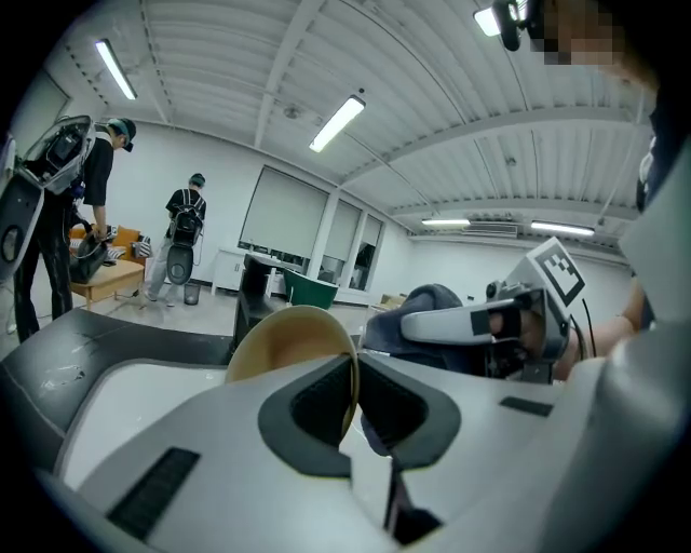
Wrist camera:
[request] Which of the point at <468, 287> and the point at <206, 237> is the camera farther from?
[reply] the point at <468, 287>
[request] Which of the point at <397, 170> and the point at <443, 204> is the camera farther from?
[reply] the point at <443, 204>
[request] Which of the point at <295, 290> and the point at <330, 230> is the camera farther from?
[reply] the point at <330, 230>
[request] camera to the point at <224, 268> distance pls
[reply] 2.25 m
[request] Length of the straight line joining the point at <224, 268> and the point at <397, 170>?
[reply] 3.41 m
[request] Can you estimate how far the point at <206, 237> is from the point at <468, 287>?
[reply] 5.97 m
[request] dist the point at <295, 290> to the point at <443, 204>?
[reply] 3.55 m
